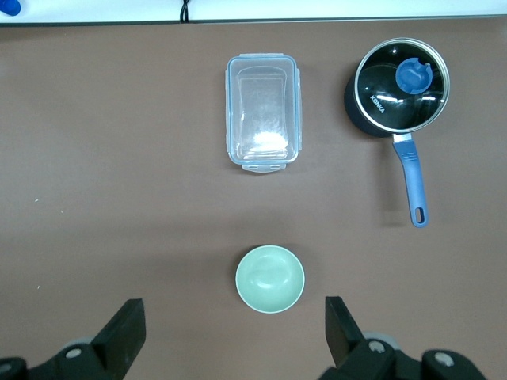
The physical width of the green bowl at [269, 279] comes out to 14 cm.
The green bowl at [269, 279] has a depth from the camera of 64 cm.
